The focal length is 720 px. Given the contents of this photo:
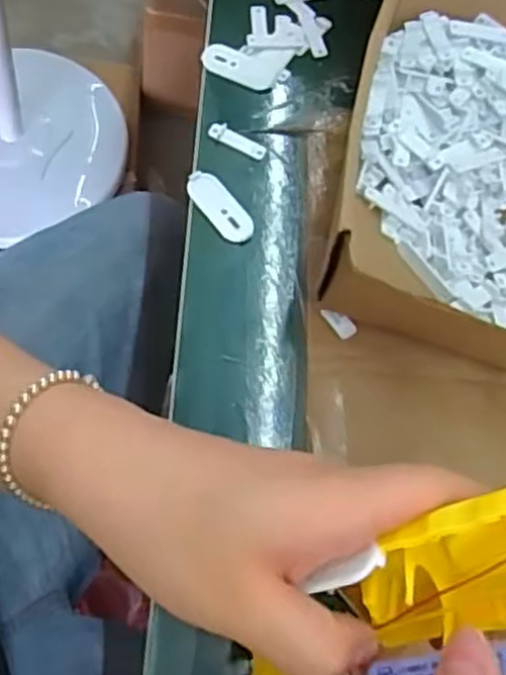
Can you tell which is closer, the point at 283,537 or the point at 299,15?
the point at 283,537

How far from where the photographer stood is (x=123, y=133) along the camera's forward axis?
50.99 inches

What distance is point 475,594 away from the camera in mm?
259

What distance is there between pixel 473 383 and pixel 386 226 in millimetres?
92

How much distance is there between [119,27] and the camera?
1293 mm

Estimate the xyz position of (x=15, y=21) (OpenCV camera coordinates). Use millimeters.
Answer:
(-460, -612, 1277)

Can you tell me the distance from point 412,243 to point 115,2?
1136 mm

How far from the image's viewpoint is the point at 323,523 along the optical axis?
246 millimetres

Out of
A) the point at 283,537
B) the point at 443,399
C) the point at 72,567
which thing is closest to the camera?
the point at 283,537

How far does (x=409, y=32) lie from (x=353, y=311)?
0.586 feet

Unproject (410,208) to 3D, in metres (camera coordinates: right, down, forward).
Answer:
(0.085, -0.072, 0.395)

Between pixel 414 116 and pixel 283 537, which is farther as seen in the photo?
pixel 414 116

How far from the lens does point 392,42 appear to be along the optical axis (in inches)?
16.03

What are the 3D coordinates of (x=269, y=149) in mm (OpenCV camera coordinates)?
(10, -117, 432)

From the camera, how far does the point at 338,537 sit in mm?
247

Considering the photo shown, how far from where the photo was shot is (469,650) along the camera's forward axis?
0.752 ft

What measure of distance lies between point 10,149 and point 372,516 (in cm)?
96.3

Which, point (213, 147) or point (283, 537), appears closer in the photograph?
point (283, 537)

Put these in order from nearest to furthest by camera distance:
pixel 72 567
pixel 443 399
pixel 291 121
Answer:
1. pixel 443 399
2. pixel 291 121
3. pixel 72 567

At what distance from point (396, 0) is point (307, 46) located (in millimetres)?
71

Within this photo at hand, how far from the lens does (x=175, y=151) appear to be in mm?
1323

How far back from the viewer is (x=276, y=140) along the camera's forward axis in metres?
0.433

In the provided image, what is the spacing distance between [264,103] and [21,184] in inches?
28.38
